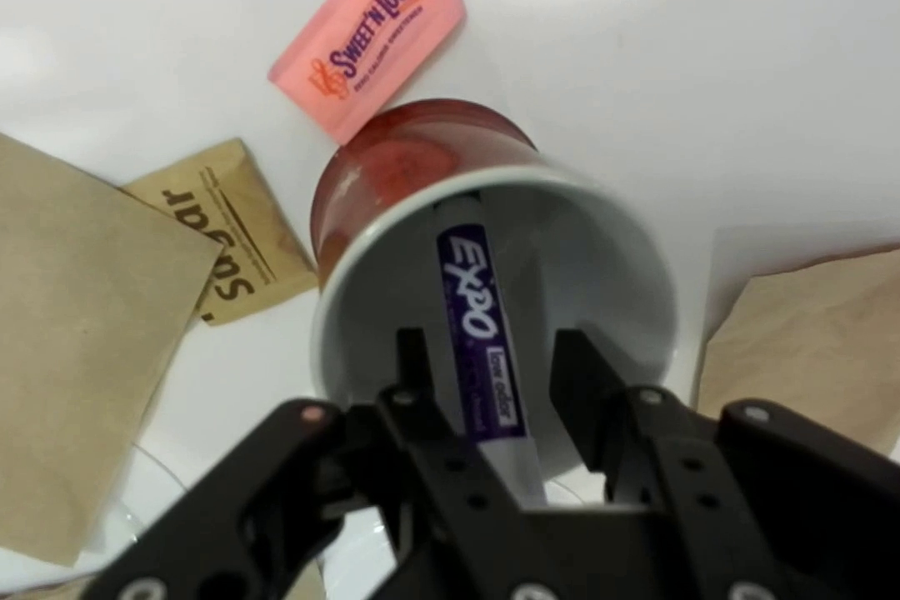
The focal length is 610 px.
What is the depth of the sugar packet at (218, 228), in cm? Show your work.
Physical size ≈ 6.3 cm
Endpoints: (181, 160), (263, 310)
Apparent size = √((263 - 181)² + (310 - 160)²) = 171 px
Depth = focal length · physical size / apparent size = 610 · 6.3 / 171 = 22.5 cm
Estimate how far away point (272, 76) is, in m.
0.195
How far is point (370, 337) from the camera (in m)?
0.202
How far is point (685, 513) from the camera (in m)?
0.085
